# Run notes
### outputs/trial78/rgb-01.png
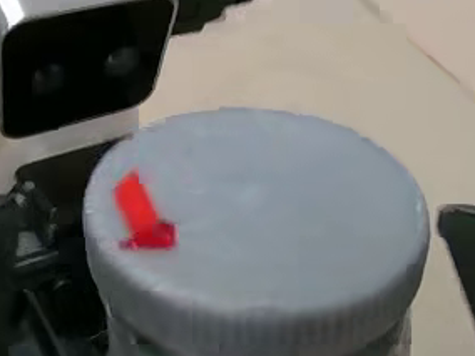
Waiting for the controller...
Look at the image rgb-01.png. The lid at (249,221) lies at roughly 8.9 cm from the camera.
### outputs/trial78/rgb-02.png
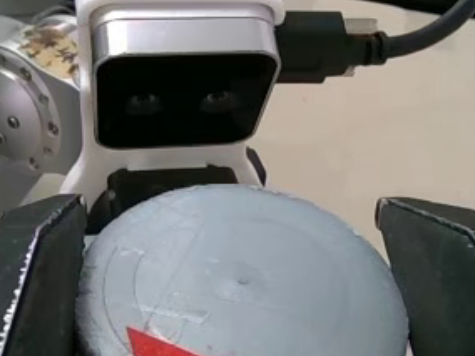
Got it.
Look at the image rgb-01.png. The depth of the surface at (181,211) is 9.0 cm.
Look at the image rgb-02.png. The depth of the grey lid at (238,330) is 8.2 cm.
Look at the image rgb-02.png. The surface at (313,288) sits 8.9 cm from the camera.
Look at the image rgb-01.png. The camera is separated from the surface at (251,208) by 9.2 cm.
